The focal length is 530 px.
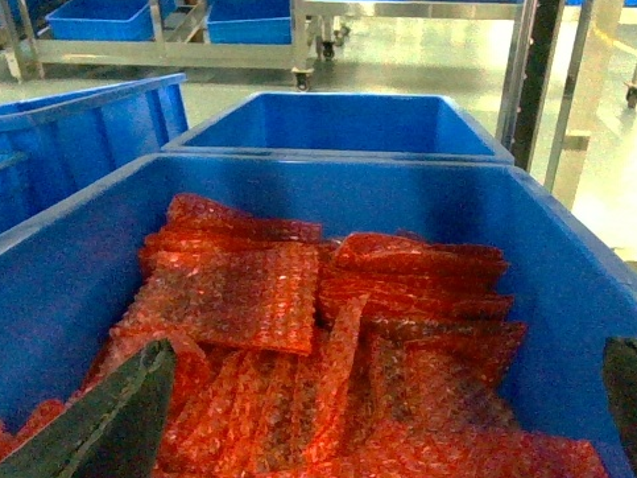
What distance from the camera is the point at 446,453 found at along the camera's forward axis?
239 mm

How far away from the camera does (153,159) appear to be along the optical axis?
488 mm

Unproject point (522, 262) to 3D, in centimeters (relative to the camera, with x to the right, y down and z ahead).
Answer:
(15.3, 1.7, 39.2)

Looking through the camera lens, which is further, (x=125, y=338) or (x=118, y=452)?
(x=125, y=338)

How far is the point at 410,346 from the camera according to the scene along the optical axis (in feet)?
1.252

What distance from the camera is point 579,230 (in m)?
0.328

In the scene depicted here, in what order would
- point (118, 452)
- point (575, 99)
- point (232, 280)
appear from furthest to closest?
point (575, 99) > point (232, 280) > point (118, 452)

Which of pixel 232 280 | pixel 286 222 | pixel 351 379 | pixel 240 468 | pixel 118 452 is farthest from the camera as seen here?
pixel 286 222

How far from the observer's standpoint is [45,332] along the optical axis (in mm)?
323

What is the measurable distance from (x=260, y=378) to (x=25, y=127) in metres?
0.404

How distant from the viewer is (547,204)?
1.234 ft

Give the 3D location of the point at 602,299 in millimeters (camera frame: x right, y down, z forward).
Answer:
(147, 31, 269)

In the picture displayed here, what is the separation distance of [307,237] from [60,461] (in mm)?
397

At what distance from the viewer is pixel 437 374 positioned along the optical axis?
363mm

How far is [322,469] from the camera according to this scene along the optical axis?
0.242 m

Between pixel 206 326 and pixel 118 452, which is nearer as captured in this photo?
pixel 118 452

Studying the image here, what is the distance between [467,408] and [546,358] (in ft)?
0.199

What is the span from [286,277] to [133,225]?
140mm

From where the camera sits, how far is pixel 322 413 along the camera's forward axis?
11.14 inches

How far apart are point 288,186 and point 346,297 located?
0.151 metres

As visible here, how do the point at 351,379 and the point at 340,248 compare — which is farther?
the point at 340,248

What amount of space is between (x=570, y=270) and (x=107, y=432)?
0.298 metres

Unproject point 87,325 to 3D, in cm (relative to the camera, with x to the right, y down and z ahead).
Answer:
(-15.7, 5.9, 36.6)
